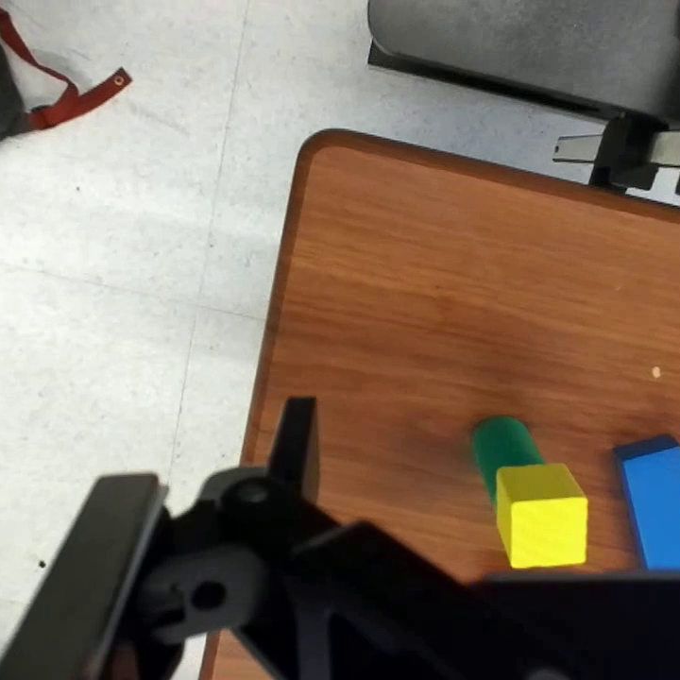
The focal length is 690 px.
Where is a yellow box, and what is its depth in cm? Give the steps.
Pixel: (540, 497)
Edge pixels: (497, 518), (587, 513)
Size in the image = sqrt((587 - 497)^2 + (518 - 513)^2) = 90 px
Actual size ≈ 3.3 cm
Distance from the camera = focal length * actual size / size in the image = 690 * 3.3 / 90 = 25.3 cm
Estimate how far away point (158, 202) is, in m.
1.06
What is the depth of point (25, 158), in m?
1.04
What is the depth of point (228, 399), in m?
1.15
